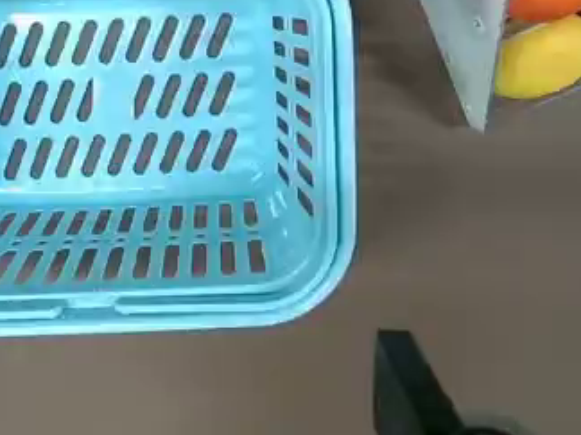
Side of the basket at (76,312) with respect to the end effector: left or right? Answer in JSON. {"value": "left"}
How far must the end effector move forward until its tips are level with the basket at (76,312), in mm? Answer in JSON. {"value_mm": 250}
